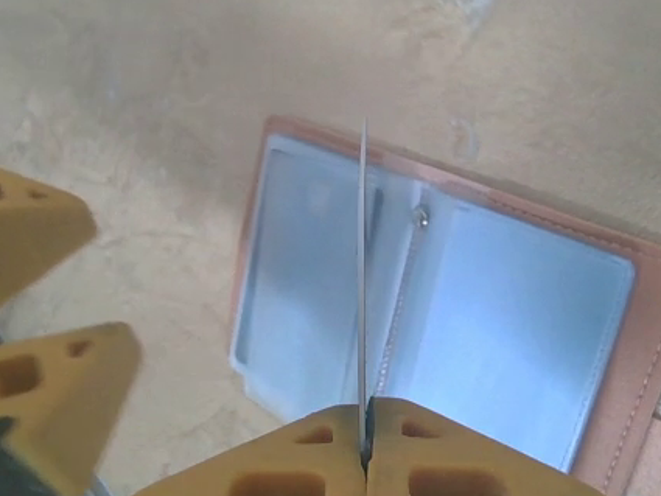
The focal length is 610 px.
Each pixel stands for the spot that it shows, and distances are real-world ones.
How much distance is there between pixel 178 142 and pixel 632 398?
0.718 ft

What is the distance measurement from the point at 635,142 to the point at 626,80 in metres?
0.016

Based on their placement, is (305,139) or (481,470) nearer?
(481,470)

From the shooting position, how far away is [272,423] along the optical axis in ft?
0.842

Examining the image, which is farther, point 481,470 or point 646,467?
point 646,467

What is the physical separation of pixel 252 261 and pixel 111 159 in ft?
0.463

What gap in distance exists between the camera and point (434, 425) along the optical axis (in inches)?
3.28

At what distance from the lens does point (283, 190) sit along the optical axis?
0.726ft

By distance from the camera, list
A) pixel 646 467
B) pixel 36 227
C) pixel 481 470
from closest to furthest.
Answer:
1. pixel 481 470
2. pixel 646 467
3. pixel 36 227

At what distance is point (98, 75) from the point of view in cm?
33.8

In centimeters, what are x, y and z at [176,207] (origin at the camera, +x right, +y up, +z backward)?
(-7.3, 1.9, -29.4)

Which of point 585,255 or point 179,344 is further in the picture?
point 179,344

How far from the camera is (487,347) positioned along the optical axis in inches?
6.95

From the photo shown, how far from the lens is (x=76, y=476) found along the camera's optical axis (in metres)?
0.148

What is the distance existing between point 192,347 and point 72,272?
12.7cm

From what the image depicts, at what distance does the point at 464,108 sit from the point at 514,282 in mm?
54

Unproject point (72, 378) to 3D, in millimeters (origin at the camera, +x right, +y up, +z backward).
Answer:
(-58, -29, -144)

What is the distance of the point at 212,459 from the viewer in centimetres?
7.6

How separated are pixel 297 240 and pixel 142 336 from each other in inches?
5.76

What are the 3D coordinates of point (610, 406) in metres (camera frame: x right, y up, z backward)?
(0.073, -0.041, -0.157)

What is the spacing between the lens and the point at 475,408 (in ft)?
0.595

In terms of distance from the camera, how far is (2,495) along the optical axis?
0.137 m

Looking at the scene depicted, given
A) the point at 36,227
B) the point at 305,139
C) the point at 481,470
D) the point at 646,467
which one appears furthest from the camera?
the point at 305,139
